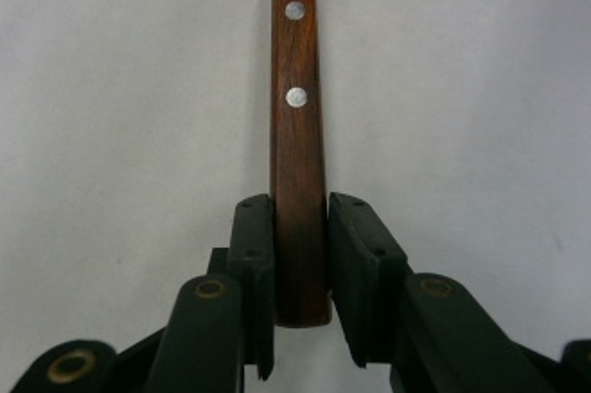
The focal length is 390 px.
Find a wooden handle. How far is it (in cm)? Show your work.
Position in the image: (297, 174)
Edge pixels: (272, 156), (322, 154)
Size in the image = sqrt((322 - 272)**2 + (156 - 154)**2) = 50 px
Real size ~ 1.2 cm
Distance from the camera = focal length * real size / size in the image = 390 * 1.2 / 50 = 9.4 cm
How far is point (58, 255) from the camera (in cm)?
11.8
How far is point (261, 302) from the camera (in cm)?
7.2
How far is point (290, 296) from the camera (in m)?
0.088
